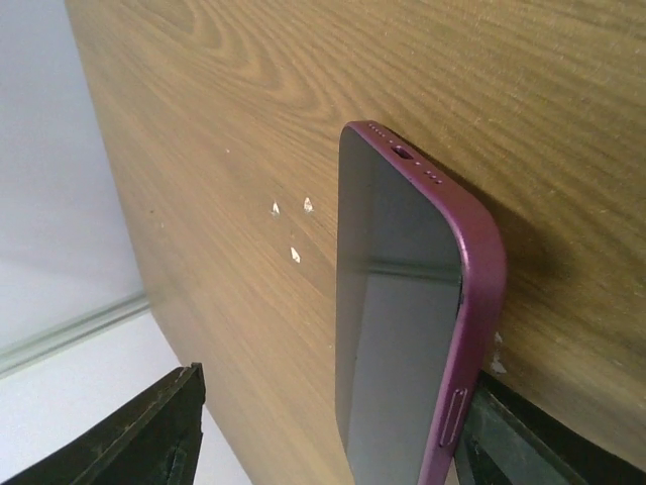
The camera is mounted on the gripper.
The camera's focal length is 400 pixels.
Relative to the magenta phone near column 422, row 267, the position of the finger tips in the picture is lower.
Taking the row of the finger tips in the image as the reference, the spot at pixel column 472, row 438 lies below it.
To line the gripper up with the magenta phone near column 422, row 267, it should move 20 millimeters to the right and 32 millimeters up.
